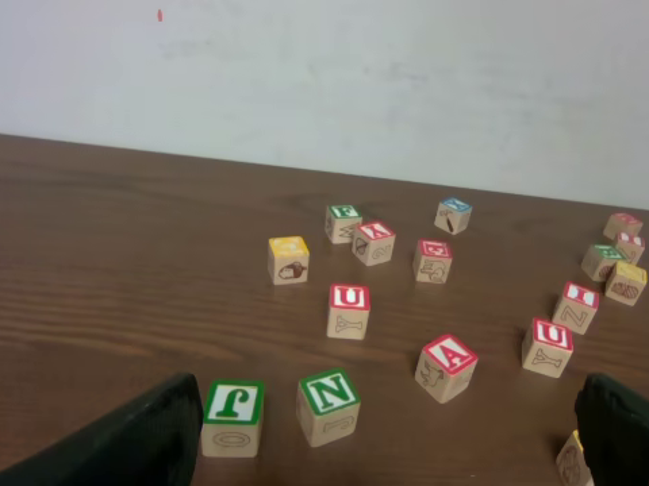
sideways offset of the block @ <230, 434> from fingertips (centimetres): 8.3 to the left
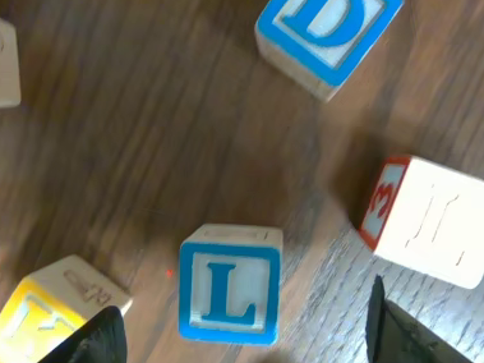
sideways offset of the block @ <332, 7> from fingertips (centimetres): 2.4 to the right
